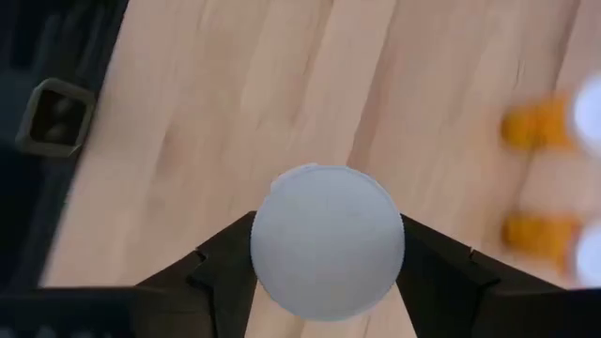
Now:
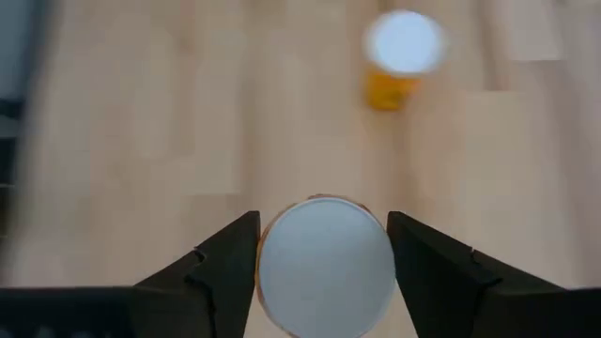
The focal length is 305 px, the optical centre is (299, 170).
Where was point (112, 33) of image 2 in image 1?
out of view
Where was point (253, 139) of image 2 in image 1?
[379, 134]
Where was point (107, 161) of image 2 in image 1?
[211, 103]
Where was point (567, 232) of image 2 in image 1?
out of view
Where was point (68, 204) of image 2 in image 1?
[158, 136]
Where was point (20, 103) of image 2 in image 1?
out of view
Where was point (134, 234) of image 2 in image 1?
[226, 194]
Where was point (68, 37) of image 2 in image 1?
out of view
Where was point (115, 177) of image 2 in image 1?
[217, 125]
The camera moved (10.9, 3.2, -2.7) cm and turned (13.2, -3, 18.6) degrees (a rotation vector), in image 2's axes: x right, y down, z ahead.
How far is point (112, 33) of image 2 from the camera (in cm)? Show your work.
In image 1: out of view, so can't triangulate
Depth by eye: about 29.4 cm
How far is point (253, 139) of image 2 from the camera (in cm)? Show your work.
In image 1: (379, 134)
Lens distortion: small
Corrected for the turn = (379, 134) rotated by (-13.2, 3, -18.6) degrees = (391, 177)
Disparity in x = 391 - 253 = 138 px
Pixels from centre = 391 - 299 = 92 px
Depth = (focal length * move right - pixels from centre * move ahead) / disparity = (305 * 10.9 - 92 * (-2.7)) / 138 = (3324.5 - (-248.4)) / 138 = 3572.9 / 138 = 25.9 cm
